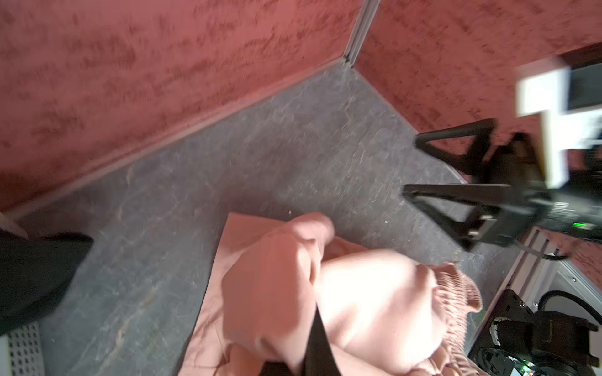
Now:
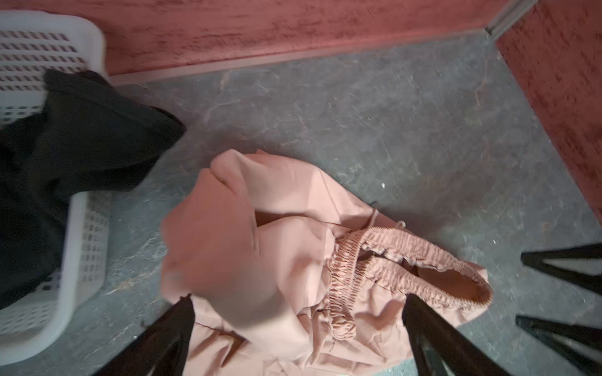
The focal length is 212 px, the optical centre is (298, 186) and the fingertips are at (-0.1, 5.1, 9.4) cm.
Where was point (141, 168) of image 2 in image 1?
[59, 288]
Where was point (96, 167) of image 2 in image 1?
[7, 311]
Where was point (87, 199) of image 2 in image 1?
[8, 340]
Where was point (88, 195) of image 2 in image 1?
[8, 335]
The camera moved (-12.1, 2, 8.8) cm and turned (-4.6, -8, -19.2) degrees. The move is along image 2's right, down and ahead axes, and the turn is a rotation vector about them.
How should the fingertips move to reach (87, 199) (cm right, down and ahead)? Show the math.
In image 1: (8, 340)
Lens distortion: small, but non-square pixels can throw off triangulation
Depth: about 21.5 cm
Right of the camera: about -21.5 cm
Down from the camera: about 1.2 cm
From the fingertips = (right, down, depth) - fingertips = (-21.5, 1.2, 21.5) - (-0.1, 5.1, 9.4) = (-21.4, -3.9, 12.1) cm
If I closed now, would that point be between the fingertips? no
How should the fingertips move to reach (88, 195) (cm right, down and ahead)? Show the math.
In image 1: (8, 335)
Lens distortion: small
Corrected for the turn = (8, 335) rotated by (4.6, 8, 19.2) degrees = (64, 212)
Shift in x = 64 - 88 = -24 px
Pixels from centre = 64 - 298 = -234 px
Depth = (focal length * move right - pixels from centre * move ahead) / shift = (212 * (-12.1) - (-234) * 8.8) / (-24) = (-2565.2 - (-2059.2)) / (-24) = -506 / (-24) = 21.1 cm
Right of the camera = (x - centre x) * depth / focal length = (88 - 298) * 21.1 / 212 = -20.9 cm
Down from the camera = (y - centre y) * depth / focal length = (195 - 186) * 21.1 / 212 = 0.9 cm
From the fingertips = (right, down, depth) - fingertips = (-20.9, 0.9, 21.1) - (-0.1, 5.1, 9.4) = (-20.8, -4.2, 11.7) cm
If I closed now, would that point be between the fingertips? no
